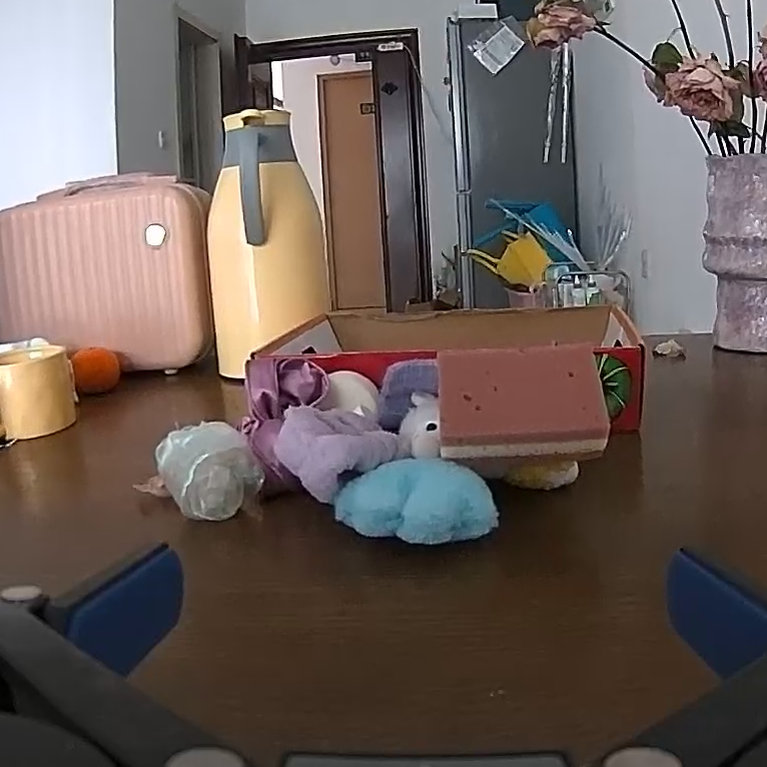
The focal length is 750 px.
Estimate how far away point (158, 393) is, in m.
0.82
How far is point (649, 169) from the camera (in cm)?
210.8
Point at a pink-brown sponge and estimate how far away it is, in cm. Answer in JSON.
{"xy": [517, 404], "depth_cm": 44.6}
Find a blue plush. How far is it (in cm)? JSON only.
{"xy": [428, 503], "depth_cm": 40.4}
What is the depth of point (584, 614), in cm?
34.1
